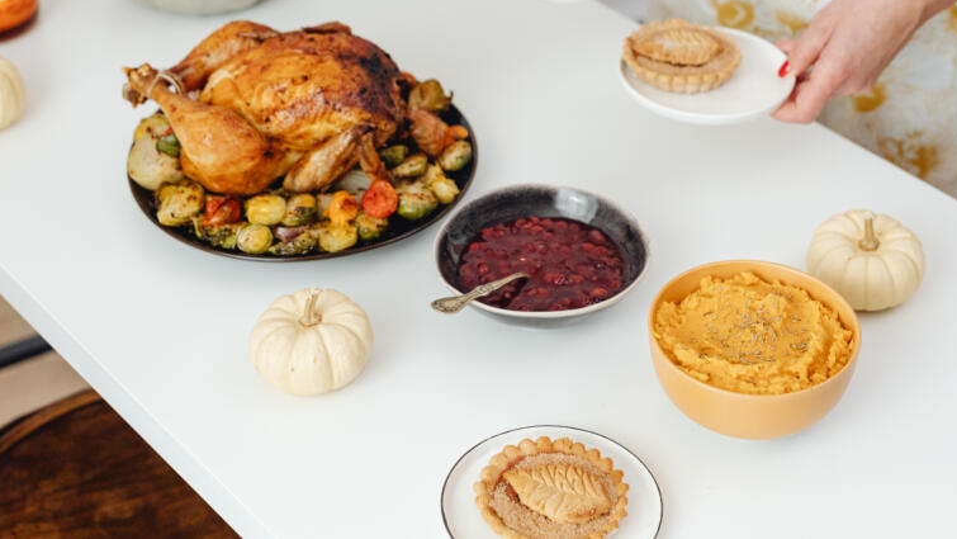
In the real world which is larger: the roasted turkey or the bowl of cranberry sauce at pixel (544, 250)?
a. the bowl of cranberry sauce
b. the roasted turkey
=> b
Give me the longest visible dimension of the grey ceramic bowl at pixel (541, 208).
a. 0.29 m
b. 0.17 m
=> b
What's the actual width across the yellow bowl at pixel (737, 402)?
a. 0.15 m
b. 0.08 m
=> a
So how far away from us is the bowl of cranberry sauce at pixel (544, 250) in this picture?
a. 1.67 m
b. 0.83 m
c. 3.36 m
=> a
